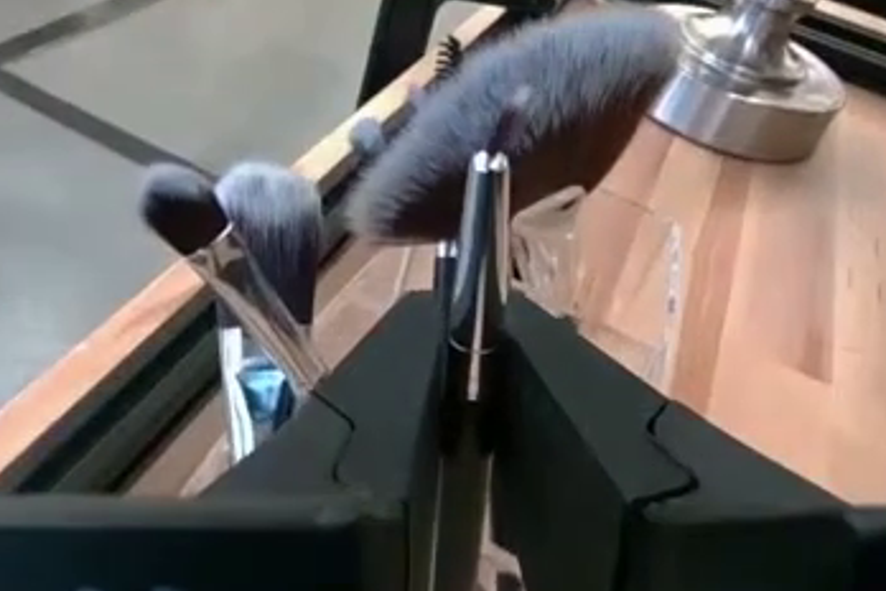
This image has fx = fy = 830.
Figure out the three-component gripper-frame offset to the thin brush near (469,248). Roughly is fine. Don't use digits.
two millimetres to the left, then seventeen millimetres up, then nine millimetres back
